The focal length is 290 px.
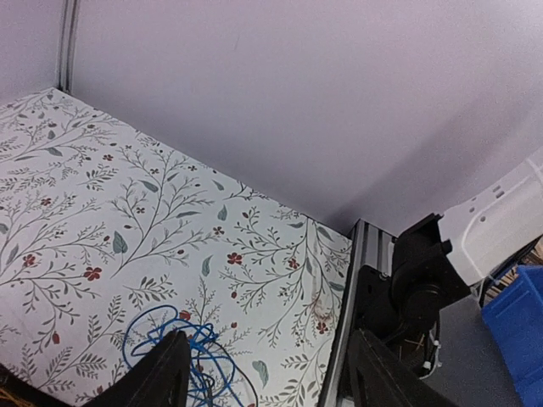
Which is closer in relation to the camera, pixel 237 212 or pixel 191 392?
pixel 191 392

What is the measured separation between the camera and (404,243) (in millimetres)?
258

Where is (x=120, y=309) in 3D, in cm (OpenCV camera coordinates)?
(-13.9, 10.4, 23.5)

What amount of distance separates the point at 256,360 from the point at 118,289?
15.1 centimetres

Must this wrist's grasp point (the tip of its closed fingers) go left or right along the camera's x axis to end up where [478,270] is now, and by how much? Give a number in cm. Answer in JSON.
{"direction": "right", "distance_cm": 18.1}

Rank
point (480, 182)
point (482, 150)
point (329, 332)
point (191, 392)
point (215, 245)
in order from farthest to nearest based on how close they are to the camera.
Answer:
point (480, 182) → point (482, 150) → point (215, 245) → point (329, 332) → point (191, 392)

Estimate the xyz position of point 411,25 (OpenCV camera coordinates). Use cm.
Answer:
(19.6, -23.9, 31.6)

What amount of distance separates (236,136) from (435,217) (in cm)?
35.1

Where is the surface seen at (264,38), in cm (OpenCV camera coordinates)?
(-0.7, -24.4, 39.2)

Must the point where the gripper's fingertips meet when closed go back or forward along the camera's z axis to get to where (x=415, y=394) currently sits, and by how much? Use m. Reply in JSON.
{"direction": "back", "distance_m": 0.041}

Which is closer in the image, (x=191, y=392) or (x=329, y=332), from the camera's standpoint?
(x=191, y=392)

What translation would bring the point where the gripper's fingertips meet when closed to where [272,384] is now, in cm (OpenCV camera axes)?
(0.3, 11.9, 13.7)

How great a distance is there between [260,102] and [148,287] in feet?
1.060

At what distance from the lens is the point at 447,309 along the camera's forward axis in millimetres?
379

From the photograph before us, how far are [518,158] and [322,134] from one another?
13.17 inches

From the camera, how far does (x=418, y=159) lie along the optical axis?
1.340 feet

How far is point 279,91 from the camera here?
0.428 m

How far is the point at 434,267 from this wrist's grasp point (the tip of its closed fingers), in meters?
0.188

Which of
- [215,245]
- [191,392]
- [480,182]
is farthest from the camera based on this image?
[480,182]

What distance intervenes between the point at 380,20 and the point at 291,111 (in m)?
0.196

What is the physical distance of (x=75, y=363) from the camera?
7.00 inches

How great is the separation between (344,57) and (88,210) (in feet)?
1.302

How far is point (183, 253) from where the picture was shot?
0.314 m

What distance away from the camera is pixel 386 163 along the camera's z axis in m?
0.429

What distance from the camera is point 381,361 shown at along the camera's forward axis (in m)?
0.068

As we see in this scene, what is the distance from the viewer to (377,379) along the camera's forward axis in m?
0.067

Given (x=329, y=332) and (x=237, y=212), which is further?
(x=237, y=212)
